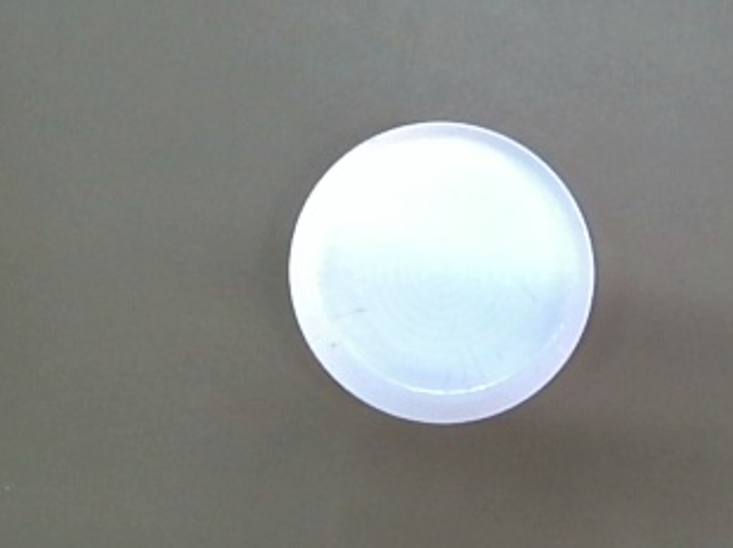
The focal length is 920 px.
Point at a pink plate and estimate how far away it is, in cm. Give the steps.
Pixel: (440, 270)
Endpoints: (289, 274), (594, 274)
Span in pixels = 594 - 289 = 305 px
Actual span: about 18.7 cm
Depth = focal length * actual span / span in pixels = 920 * 18.7 / 305 = 56.4 cm
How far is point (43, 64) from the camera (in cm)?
56.4
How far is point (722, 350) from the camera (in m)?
0.58
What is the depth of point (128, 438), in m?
0.60
